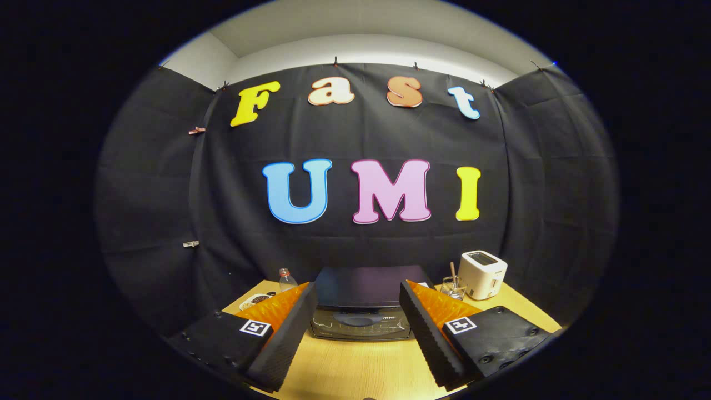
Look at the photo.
Which is nearer to the camera, would you say: pixel x=503, y=251 or the door handle at x=358, y=319? The door handle at x=358, y=319
How far does pixel x=439, y=189 lie from the point of view of this shot? Approximately 30.9 inches
How far away does pixel x=370, y=265 sit from the point where this was shot? Approximately 30.1 inches
Which object has the greater depth, pixel x=504, y=165 or pixel x=449, y=300? Pixel x=504, y=165
Find the distance between pixel x=378, y=176 and the camera. Approximately 30.4 inches
The door handle at x=358, y=319 from pixel x=370, y=265, distance? Approximately 17.9 inches
